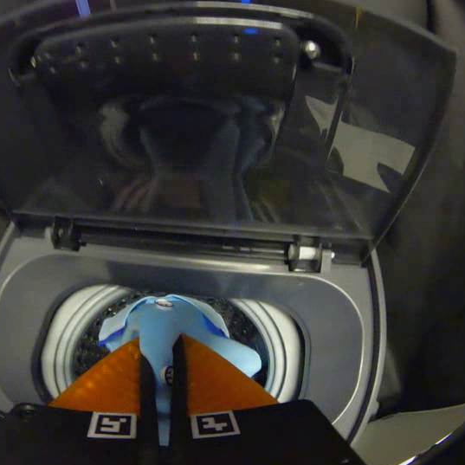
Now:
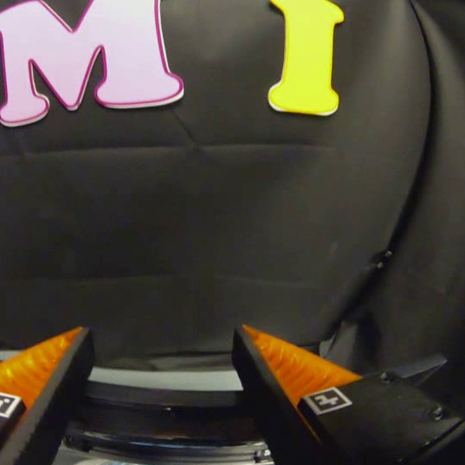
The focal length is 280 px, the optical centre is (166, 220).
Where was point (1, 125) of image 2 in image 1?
out of view
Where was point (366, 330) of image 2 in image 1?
hidden
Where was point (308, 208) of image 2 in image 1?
hidden
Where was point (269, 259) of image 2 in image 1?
hidden
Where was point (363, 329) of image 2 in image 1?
hidden
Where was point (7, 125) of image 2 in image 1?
out of view
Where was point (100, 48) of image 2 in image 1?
out of view
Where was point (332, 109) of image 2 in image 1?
out of view
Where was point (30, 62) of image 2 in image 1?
out of view
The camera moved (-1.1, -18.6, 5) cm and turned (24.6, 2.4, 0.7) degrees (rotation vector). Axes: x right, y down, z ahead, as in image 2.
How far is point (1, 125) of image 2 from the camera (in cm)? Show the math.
In image 1: out of view, so can't triangulate
Depth ~ 46.6 cm
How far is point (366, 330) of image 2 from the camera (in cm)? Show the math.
In image 1: hidden, so can't triangulate
Depth ~ 69.2 cm
